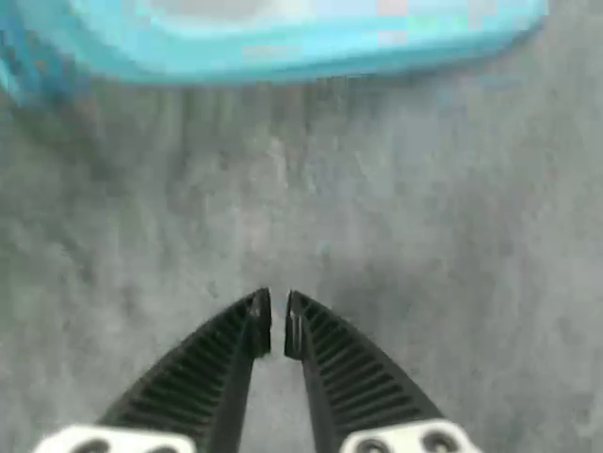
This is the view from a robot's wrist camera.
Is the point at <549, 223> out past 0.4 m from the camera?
no
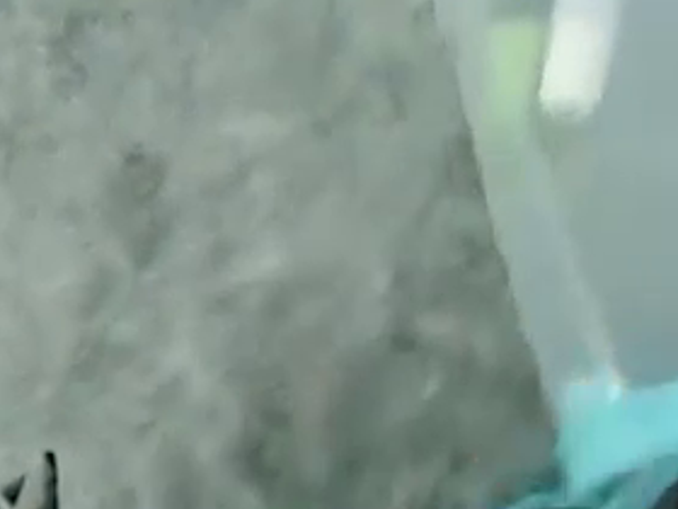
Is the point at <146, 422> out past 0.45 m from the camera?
no
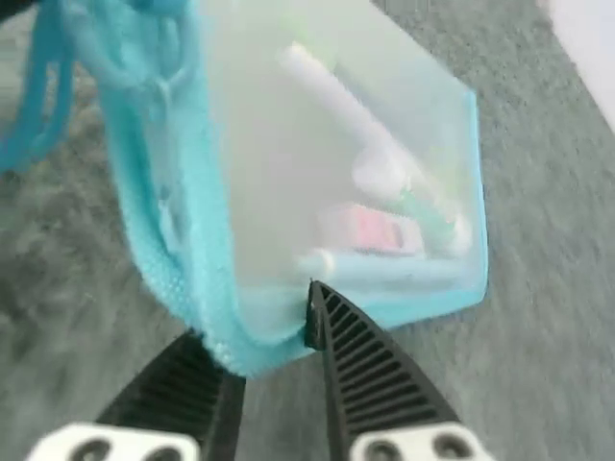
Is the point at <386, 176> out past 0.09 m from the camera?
yes
